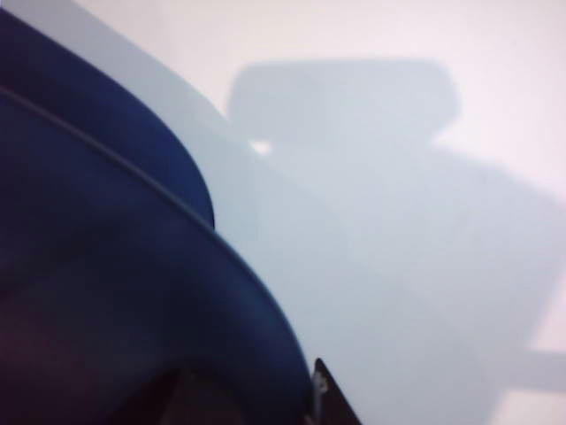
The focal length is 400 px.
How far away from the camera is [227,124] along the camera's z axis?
17.7 centimetres

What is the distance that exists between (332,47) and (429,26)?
1.54 inches

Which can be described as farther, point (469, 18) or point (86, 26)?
point (86, 26)

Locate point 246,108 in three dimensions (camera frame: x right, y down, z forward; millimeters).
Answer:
(-18, -45, 176)

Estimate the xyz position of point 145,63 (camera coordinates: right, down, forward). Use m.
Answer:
(-0.065, -0.067, 0.184)

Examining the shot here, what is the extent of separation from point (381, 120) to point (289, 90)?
41 mm

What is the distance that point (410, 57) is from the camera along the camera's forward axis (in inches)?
6.46

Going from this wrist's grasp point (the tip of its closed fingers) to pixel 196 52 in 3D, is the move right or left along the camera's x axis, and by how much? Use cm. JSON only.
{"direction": "left", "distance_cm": 3.2}

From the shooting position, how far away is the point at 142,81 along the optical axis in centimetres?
18.4

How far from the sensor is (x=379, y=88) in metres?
0.166

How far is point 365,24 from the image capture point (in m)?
0.168

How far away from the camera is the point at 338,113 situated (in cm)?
16.9

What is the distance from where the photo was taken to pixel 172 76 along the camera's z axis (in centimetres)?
18.1

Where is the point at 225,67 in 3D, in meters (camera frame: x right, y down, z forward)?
(-0.028, -0.063, 0.178)

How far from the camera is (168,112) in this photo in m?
0.182

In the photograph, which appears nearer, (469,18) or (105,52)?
(469,18)

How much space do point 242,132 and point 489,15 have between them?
10.9 cm

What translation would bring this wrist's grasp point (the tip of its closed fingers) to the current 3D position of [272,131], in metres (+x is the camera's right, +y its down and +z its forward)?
(0.002, -0.072, 0.078)

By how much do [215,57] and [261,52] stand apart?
0.068 ft

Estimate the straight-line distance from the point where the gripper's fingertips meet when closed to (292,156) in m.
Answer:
0.098

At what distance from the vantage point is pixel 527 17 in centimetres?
15.6

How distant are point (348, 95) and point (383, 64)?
0.061ft

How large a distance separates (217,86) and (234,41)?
21mm
